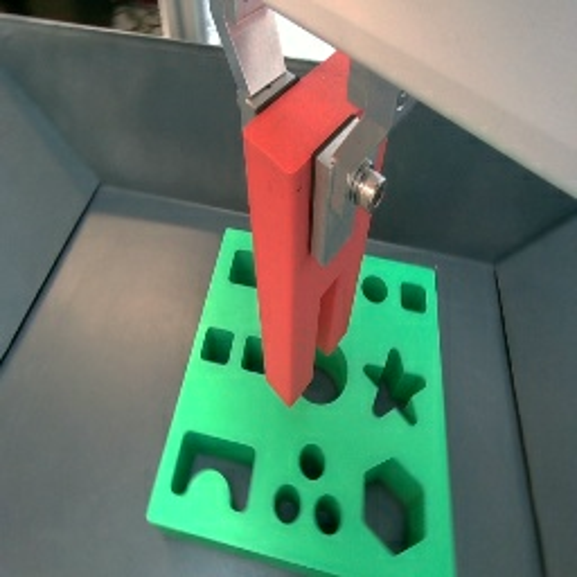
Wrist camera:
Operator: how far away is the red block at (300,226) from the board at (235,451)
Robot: Approximately 221 mm.
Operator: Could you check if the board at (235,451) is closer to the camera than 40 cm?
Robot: Yes.
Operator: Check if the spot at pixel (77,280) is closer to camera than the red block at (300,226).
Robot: No.
